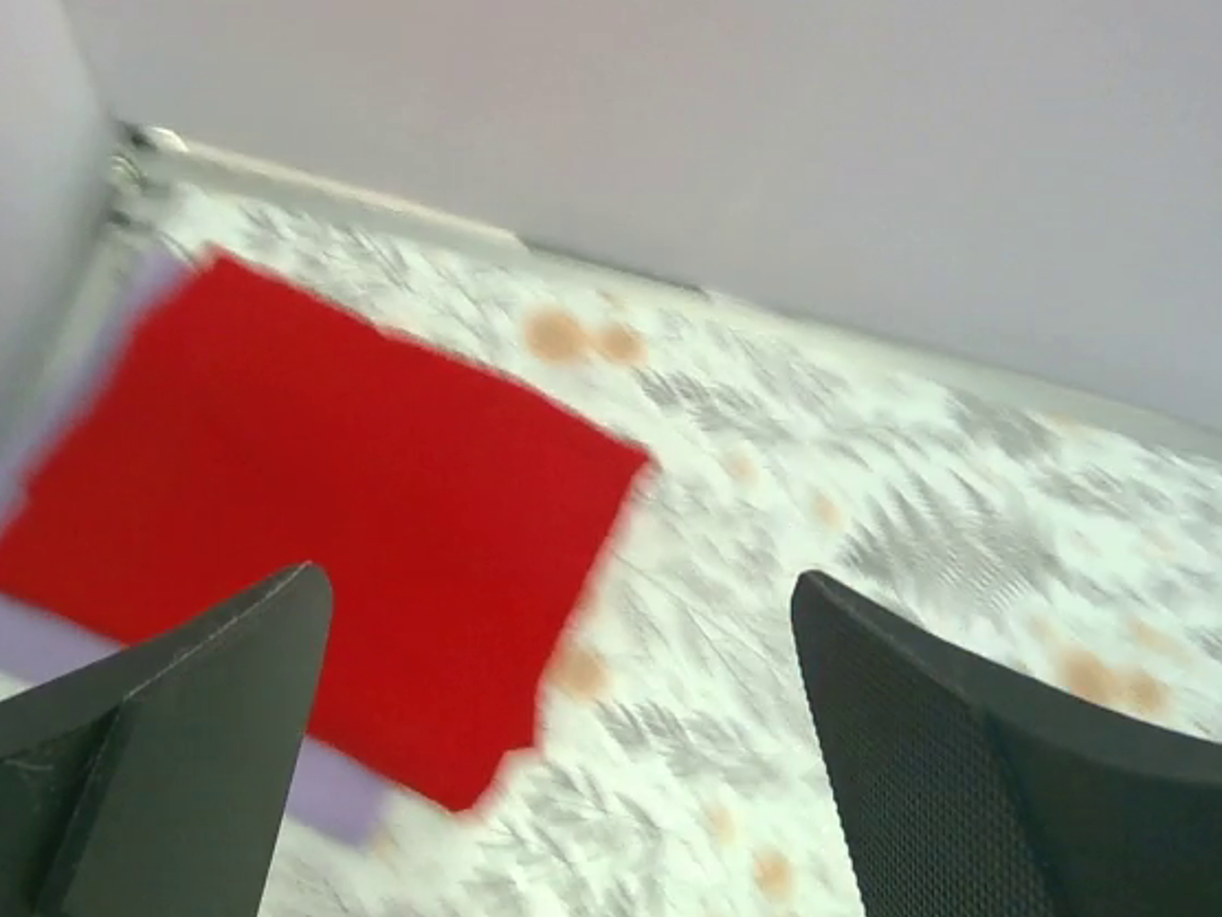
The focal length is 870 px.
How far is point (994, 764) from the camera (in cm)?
7.8
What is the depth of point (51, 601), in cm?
39.2
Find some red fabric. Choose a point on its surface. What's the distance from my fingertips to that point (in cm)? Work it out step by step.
Where the fingertips would meet: at (552, 587), depth ≈ 14.9 cm
Red fabric: at (262, 432), depth ≈ 44.4 cm
Ahead = object depth - fingertip depth = 44.4 - 14.9 = 29.5 cm
Right of the fingertips ≈ -15.2 cm
Down from the fingertips ≈ -4.4 cm
Total distance = sqrt(ahead^2 + right^2 + down^2) = sqrt(29.5^2 + (-15.2)^2 + (-4.4)^2) = 33.5 cm
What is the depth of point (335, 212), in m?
0.526
